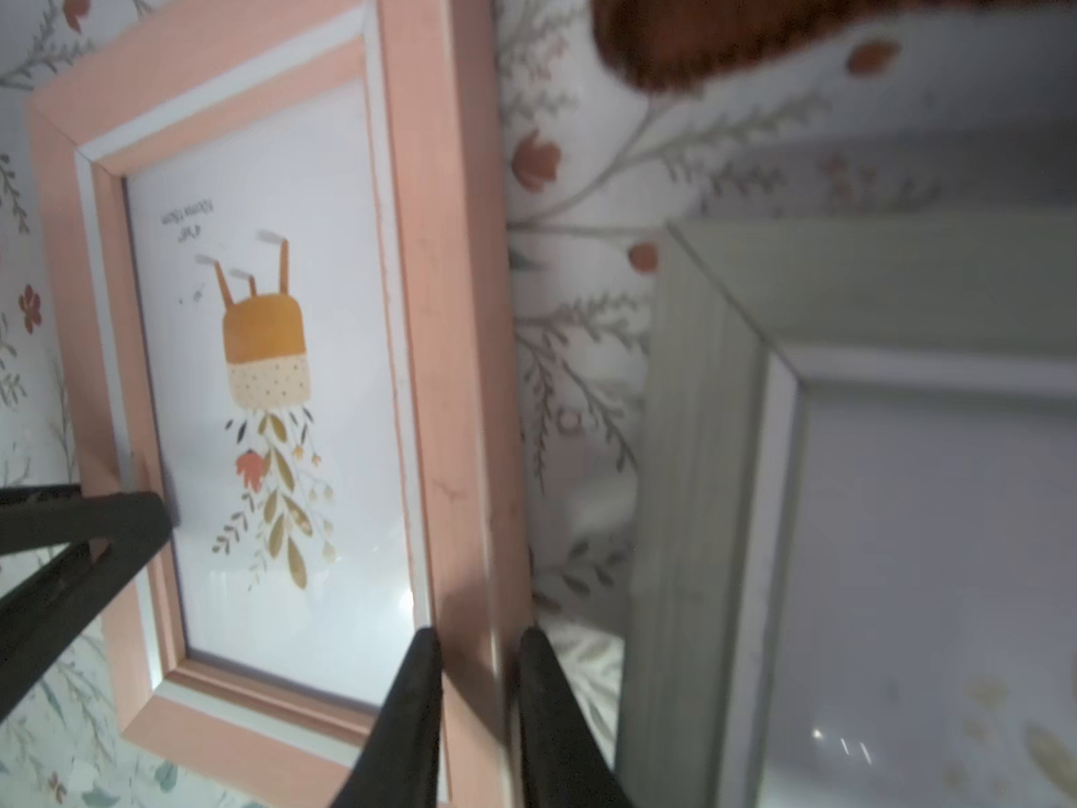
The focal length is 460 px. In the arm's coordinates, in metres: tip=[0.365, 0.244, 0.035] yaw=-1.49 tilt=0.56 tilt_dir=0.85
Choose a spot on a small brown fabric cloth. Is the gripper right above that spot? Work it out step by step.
Small brown fabric cloth: pixel (669, 43)
Going straight down, the gripper lands at: (482, 658)
Offset right in the picture: about 0.031 m
Offset up in the picture: about 0.115 m
Picture right, in the arm's axes = (cos(yaw), sin(yaw)) = (cos(-1.49), sin(-1.49)) = (0.081, -0.997)
Picture up, in the arm's axes = (-sin(yaw), cos(yaw)) = (0.997, 0.081)
Move = offset right * picture right + offset up * picture up = 0.031 * (0.081, -0.997) + 0.115 * (0.997, 0.081) = (0.117, -0.022) m
Goal = tip + move = (0.365, 0.244) + (0.117, -0.022) = (0.482, 0.222) m
Length of the move = sqrt(0.117^2 + (-0.022)^2) = 0.119 m
Lined up (within 0.02 m)? 0.119 >= 0.02, so no
